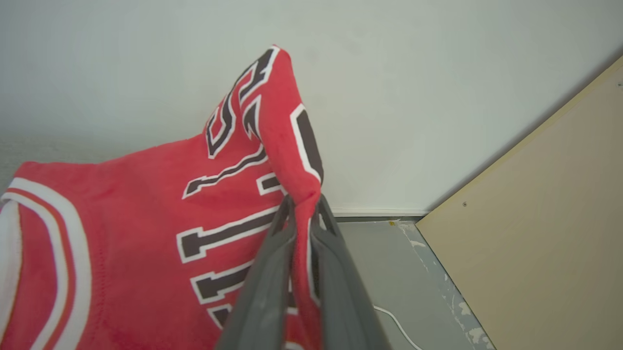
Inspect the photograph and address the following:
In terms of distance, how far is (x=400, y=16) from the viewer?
0.295m

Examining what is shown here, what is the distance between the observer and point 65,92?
0.872 feet

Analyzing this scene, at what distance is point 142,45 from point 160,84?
46 millimetres

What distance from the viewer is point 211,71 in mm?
296

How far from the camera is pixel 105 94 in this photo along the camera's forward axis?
0.281 m

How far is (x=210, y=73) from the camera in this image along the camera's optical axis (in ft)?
0.973

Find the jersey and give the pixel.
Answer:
(147, 218)

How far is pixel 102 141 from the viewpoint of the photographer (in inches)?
12.59

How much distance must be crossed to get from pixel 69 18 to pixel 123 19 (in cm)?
5.1

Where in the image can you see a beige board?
(535, 218)

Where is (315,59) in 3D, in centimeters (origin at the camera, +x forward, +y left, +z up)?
(31.5, -0.2, 17.8)

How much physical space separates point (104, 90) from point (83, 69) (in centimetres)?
2.8

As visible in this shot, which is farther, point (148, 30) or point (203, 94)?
point (203, 94)

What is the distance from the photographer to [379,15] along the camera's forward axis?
290mm

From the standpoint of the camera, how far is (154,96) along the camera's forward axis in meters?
0.299

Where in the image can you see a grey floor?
[389,262]

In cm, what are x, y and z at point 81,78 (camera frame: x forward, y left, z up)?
(26.1, 27.2, 13.3)

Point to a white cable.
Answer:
(387, 312)

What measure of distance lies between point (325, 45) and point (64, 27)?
0.940ft

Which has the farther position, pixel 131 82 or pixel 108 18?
pixel 131 82
